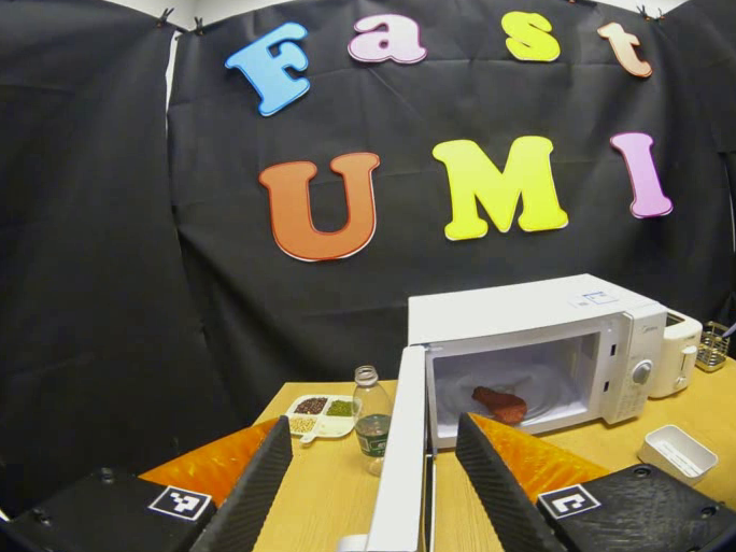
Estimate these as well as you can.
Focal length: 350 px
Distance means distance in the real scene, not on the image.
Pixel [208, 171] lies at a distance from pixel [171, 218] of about 17.8 cm.
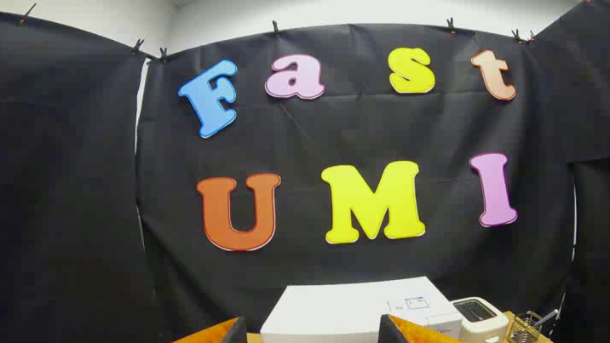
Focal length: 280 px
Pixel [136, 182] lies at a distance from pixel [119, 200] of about 13.3 cm.
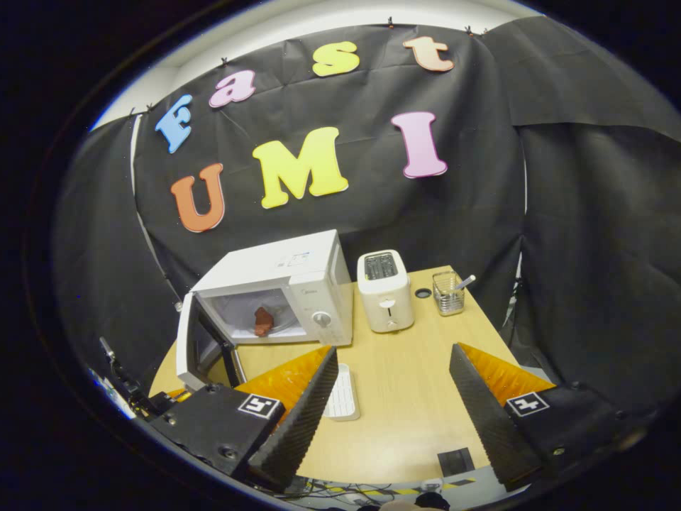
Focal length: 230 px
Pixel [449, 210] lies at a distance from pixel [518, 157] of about 42.2 cm.
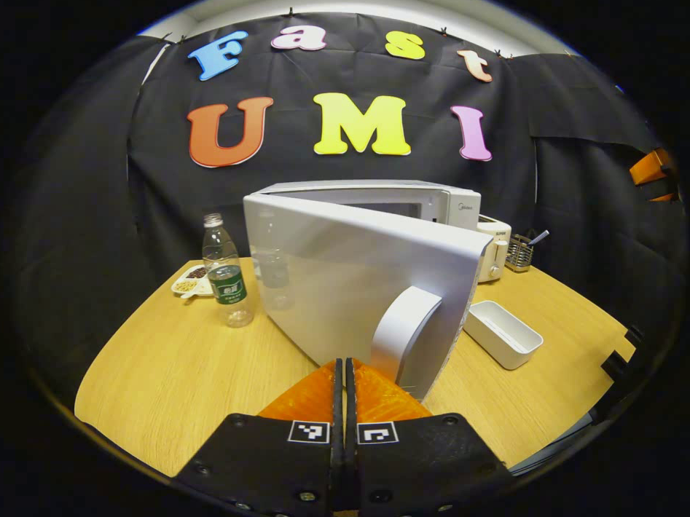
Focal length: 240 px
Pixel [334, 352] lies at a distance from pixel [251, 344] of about 18.6 cm.
